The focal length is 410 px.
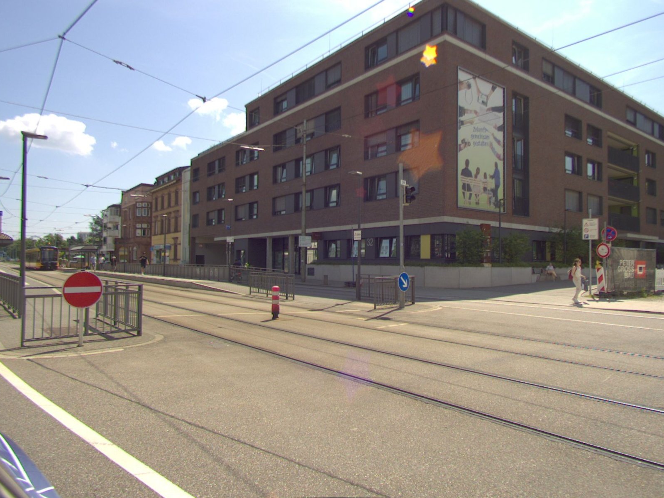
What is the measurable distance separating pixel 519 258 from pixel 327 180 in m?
15.1

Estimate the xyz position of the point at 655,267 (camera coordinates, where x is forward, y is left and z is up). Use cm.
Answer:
(1832, -1455, -82)

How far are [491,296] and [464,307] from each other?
615 cm

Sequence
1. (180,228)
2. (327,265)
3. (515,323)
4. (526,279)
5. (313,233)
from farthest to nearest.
(180,228)
(313,233)
(327,265)
(526,279)
(515,323)

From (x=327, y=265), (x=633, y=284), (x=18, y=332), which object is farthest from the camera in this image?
(x=327, y=265)

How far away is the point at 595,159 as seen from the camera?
35.4 meters

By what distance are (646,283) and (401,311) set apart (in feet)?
43.6

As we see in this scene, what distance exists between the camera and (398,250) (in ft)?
87.9

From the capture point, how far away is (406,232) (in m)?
26.4

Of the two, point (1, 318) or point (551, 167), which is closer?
point (1, 318)

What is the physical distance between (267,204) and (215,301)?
24607 mm

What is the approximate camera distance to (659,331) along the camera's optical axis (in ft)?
28.9

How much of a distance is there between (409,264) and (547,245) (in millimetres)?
12750

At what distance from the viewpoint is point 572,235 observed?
28816 mm

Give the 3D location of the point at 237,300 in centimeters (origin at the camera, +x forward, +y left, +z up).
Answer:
(1634, 372, -196)

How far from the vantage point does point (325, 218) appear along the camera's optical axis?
107 ft

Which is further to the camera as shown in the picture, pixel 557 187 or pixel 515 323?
pixel 557 187

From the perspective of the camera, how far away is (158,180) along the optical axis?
65786 mm

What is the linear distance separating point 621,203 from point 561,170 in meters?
15.2

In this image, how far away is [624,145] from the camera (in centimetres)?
4134

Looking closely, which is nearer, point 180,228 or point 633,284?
point 633,284

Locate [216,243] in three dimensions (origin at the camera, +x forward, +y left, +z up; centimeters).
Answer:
(5651, 1569, 69)

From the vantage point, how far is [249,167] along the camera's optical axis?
42.2m
